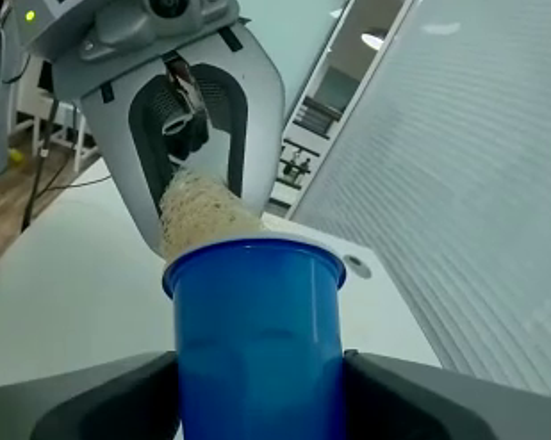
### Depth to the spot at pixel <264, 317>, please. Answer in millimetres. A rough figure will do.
72 millimeters.

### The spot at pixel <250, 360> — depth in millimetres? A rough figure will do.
67 millimeters.

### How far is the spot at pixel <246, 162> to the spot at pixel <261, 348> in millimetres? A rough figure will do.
82 millimeters.

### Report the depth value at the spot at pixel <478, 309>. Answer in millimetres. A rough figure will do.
389 millimeters.

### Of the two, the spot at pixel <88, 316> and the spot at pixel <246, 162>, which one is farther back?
The spot at pixel <88, 316>.

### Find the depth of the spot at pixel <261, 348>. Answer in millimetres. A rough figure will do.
68 millimeters.

